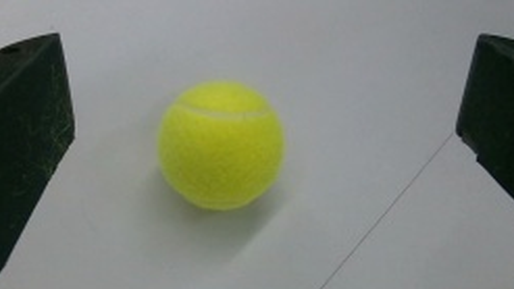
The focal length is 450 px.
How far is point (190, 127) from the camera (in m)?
0.212
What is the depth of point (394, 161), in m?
0.292
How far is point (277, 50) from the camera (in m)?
0.339
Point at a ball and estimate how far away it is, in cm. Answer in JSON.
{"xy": [219, 146], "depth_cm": 20.8}
